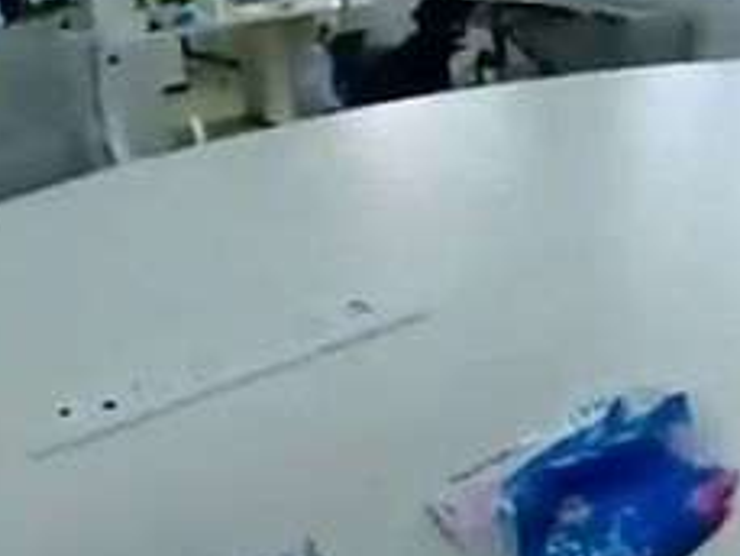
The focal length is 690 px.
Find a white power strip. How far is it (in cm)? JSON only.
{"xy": [108, 408], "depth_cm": 43.8}
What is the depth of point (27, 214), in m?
0.802
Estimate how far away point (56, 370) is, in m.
0.482
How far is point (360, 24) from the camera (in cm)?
274.4
